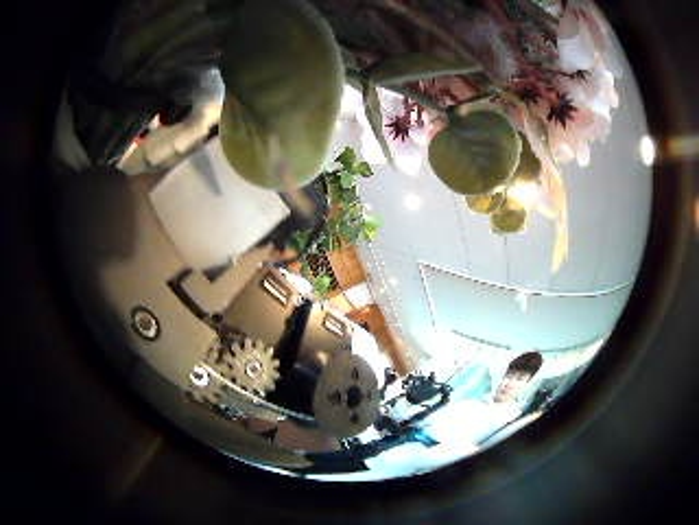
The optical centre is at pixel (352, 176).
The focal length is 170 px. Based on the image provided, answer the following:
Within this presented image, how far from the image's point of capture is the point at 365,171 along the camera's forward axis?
6.117 ft
